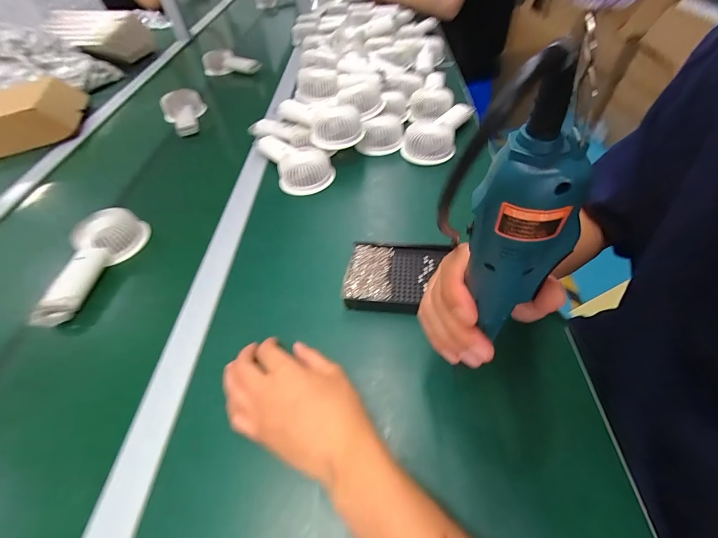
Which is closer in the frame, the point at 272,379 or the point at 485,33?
the point at 272,379

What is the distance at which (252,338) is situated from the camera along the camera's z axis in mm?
406

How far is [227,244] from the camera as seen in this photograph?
20.50 inches

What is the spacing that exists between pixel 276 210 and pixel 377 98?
12.16 inches

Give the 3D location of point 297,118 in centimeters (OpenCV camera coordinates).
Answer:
(-10.7, -26.3, 55.7)

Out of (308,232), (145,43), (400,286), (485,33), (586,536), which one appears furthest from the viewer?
(485,33)

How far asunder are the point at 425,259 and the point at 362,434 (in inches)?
8.50

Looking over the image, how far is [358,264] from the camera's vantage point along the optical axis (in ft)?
1.28

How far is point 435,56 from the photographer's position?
761 millimetres

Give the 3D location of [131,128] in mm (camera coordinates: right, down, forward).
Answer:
(-677, -419, 951)

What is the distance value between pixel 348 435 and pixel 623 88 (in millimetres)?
1983

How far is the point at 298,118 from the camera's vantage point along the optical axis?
55.7cm

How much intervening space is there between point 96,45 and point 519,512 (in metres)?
1.26

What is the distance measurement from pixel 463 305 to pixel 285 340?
0.28 meters

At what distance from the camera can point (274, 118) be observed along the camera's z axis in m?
0.60

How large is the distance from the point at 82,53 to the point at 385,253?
1024mm

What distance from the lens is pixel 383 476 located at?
0.23 m

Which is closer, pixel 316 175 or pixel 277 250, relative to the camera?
pixel 277 250

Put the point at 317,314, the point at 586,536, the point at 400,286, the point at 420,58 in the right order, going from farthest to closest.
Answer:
the point at 420,58 → the point at 317,314 → the point at 400,286 → the point at 586,536

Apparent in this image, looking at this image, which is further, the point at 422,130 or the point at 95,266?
the point at 422,130

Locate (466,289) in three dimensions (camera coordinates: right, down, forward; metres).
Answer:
(0.064, 0.012, 0.190)

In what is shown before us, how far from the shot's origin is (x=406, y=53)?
766mm

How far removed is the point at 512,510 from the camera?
0.830 ft
